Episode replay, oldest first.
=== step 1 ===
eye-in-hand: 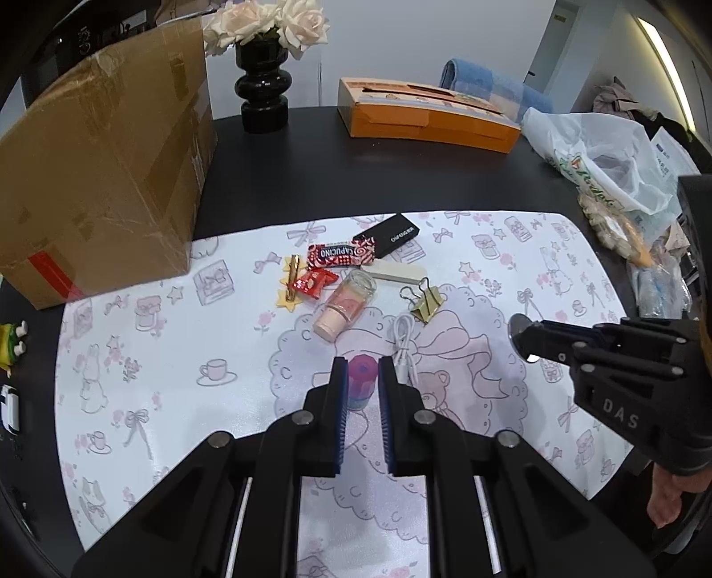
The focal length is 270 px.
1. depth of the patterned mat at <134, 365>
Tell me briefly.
The patterned mat at <134, 365> sits about 17 centimeters away.
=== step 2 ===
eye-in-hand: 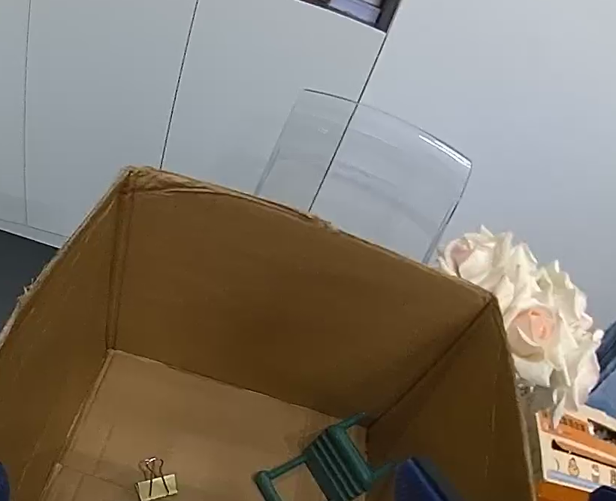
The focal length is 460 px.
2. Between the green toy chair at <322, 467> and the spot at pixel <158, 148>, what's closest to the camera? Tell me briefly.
The green toy chair at <322, 467>.
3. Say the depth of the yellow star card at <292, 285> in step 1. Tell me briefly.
It's 22 centimeters away.
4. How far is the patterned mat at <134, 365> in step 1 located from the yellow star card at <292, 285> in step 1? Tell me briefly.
I get 17 centimeters.
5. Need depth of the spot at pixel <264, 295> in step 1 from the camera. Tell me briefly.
Close to 22 centimeters.
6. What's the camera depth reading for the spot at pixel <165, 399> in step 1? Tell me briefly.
Estimated at 17 centimeters.
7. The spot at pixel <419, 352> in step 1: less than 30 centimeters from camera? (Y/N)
Y
